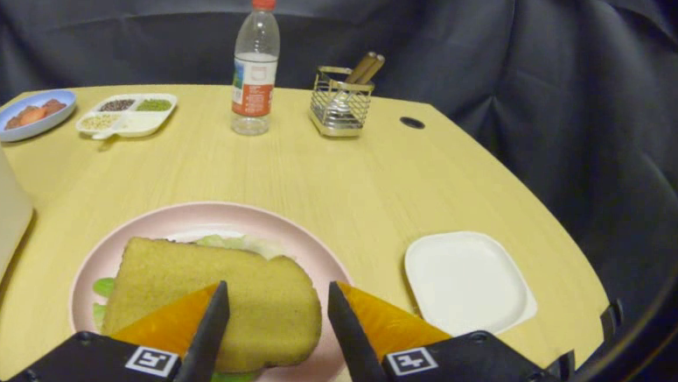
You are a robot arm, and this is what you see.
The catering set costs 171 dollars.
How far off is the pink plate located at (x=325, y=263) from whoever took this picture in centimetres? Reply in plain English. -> Close to 22 centimetres.
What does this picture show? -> It shows a robot-style gripper above a plate of food on a light wooden table, with other dishes and a plastic bottle nearby.
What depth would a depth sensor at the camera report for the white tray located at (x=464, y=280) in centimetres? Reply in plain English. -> I'd estimate 24 centimetres.
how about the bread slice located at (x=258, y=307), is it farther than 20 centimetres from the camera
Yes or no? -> no
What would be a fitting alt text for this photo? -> A two-fingered gripper reaches over a slice of bread on a pink plate.
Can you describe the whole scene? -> A light wood table stands in front of dark draped fabric, with a gripper with orange pads in the foreground over a pink plate holding a bread slice and some green pieces. An empty white dish sits to the right. Toward the back are a clear bottle with a red cap, a metal wire basket holding utensils, a divided tray of small items and a bluish plate of reddish food.
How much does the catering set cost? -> 171 dollars
